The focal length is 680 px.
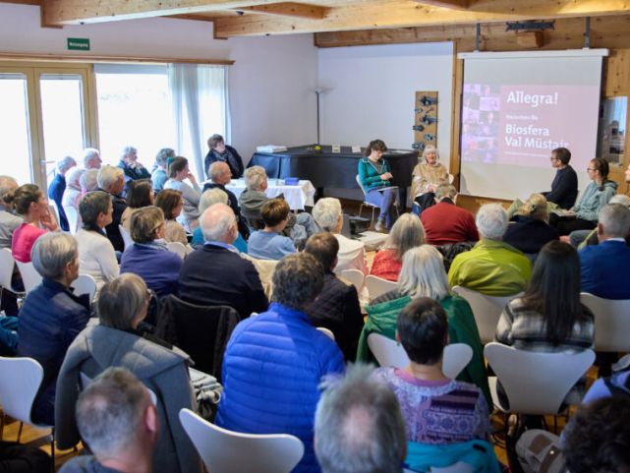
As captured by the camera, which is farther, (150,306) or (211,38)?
(211,38)

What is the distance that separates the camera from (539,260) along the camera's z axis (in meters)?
3.01

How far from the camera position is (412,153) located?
9.51m

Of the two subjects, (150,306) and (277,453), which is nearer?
(277,453)

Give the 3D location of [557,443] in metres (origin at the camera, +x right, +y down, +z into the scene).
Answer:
(0.92, 0.78, 2.54)

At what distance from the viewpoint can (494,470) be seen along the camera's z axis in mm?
2141

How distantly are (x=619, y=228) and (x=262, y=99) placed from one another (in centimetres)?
762

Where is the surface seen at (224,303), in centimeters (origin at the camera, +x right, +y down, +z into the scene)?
(-45, 33, 341)

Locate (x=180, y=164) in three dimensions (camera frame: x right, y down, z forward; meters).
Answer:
(-1.29, -0.69, 6.60)

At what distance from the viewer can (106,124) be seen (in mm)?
9006

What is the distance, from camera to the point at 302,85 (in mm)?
11236

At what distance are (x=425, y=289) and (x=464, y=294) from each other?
0.77m

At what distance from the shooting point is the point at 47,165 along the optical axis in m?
8.38

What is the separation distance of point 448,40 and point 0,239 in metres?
6.84

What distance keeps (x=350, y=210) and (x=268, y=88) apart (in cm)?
231

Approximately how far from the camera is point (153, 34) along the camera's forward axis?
909 centimetres

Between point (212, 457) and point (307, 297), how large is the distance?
0.64 meters

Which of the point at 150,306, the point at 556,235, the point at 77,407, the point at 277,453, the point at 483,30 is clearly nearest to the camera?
the point at 77,407

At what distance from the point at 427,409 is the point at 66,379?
56.6 inches

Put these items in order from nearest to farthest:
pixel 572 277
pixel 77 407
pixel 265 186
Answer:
pixel 77 407, pixel 572 277, pixel 265 186

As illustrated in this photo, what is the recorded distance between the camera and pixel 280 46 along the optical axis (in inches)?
425

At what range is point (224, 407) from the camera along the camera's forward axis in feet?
8.40
